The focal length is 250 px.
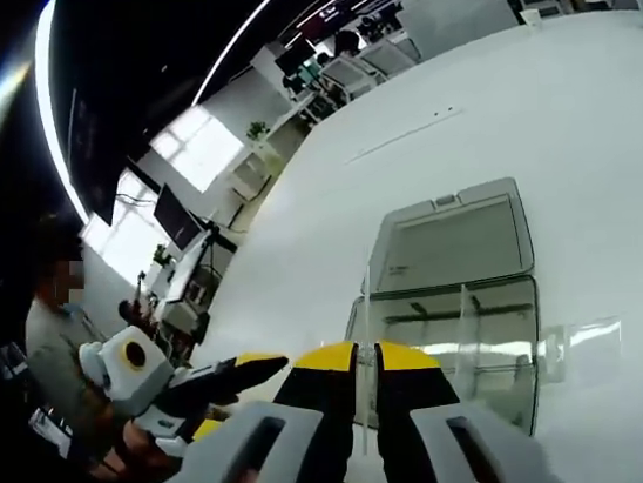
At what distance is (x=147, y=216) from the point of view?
3.614m

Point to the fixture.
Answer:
[455, 334]

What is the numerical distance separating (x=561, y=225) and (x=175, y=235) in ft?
3.827

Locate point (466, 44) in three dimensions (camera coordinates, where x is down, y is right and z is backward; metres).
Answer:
(-0.776, 0.530, -0.608)

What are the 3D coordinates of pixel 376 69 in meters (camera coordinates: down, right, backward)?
(-1.416, 0.401, -1.655)

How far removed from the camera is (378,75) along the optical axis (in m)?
1.772

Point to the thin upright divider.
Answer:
(365, 304)

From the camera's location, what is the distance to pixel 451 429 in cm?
4.7

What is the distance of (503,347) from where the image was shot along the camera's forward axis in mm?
143

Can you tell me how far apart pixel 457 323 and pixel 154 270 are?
2932 millimetres

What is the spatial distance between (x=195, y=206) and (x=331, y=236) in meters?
4.758

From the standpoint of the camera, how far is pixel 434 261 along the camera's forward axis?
0.222 metres

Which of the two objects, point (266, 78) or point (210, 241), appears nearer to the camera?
point (210, 241)

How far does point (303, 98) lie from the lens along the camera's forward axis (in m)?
4.118

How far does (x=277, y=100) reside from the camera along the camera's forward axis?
217.44 inches

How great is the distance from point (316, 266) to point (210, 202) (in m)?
4.821

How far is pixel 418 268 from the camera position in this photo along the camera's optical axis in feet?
0.754

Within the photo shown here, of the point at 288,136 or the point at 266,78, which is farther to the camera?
the point at 266,78

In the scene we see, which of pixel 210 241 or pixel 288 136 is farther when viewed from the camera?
pixel 288 136
